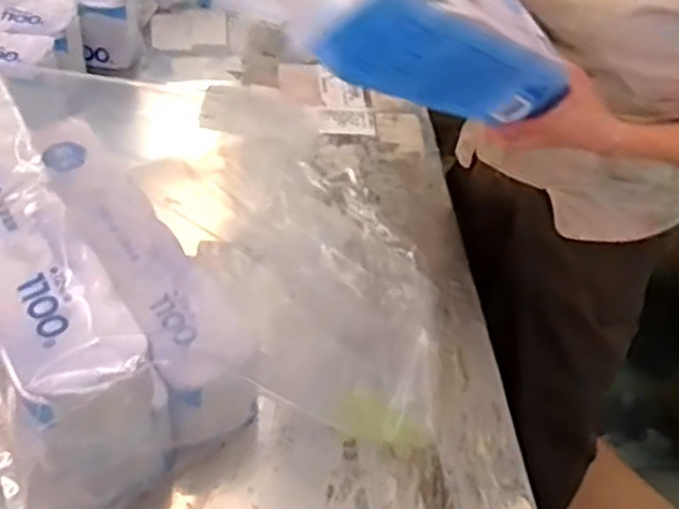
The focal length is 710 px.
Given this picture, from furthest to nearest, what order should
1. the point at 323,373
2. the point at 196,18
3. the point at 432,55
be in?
1. the point at 196,18
2. the point at 323,373
3. the point at 432,55

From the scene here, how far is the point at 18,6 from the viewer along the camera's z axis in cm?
112.5

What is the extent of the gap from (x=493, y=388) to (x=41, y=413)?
22.79 inches

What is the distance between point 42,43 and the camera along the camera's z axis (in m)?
1.070

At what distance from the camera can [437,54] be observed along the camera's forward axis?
2.210 feet

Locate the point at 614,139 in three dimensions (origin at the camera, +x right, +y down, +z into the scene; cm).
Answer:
(32.5, -14.2, 89.3)

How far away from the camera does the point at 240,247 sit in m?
1.002

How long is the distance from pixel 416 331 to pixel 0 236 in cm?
50.5

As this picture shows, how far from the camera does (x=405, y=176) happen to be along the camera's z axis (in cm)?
118.0

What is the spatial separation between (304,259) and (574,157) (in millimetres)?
390

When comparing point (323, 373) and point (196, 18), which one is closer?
point (323, 373)

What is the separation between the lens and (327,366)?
0.879m

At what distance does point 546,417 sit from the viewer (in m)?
1.148

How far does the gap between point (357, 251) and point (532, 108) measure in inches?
11.91

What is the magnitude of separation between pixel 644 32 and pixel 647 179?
0.729 ft

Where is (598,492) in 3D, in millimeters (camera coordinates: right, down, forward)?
(600, 554, 1805)

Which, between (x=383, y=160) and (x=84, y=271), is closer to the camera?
(x=84, y=271)

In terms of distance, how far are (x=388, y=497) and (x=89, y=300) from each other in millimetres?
403

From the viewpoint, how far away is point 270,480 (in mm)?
798

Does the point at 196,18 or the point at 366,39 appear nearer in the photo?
the point at 366,39

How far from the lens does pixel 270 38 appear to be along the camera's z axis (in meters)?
1.371

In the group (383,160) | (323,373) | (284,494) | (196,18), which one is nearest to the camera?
(284,494)

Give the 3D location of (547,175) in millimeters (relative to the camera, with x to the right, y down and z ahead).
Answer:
(282, -112, 1018)
